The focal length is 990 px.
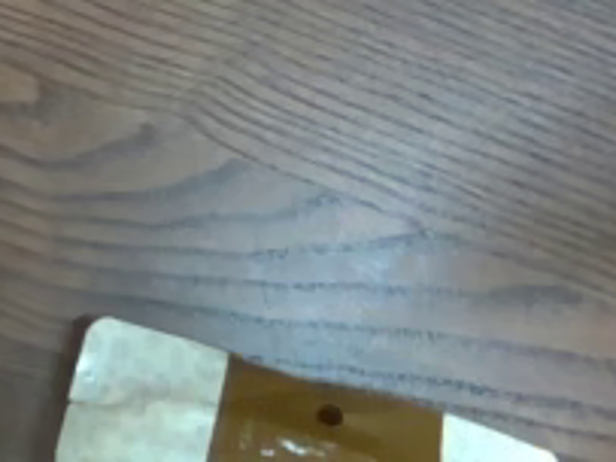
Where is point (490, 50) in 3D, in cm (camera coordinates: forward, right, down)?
(34.6, 5.5, -5.7)

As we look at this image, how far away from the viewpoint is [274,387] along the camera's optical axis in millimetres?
305

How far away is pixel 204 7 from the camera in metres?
0.327

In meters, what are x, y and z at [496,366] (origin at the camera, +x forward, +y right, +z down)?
(0.340, 0.058, 0.044)

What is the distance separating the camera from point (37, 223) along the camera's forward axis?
1.021 feet

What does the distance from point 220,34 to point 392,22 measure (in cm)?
5.5

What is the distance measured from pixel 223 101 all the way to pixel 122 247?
57 mm

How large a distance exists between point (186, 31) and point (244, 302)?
0.292 ft

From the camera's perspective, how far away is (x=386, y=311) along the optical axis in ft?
1.094

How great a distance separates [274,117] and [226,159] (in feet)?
0.068

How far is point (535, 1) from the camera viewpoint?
349mm

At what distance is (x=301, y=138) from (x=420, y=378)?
3.39 inches

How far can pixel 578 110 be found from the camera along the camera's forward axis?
0.350 m

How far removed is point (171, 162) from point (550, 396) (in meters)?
0.144

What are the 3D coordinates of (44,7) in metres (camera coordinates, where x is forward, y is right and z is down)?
(0.316, -0.085, -0.073)

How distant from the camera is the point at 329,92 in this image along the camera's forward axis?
33.4 centimetres

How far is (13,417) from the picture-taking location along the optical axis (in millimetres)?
306

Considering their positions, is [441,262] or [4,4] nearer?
[4,4]

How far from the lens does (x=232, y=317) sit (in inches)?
12.70

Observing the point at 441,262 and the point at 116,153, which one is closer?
the point at 116,153
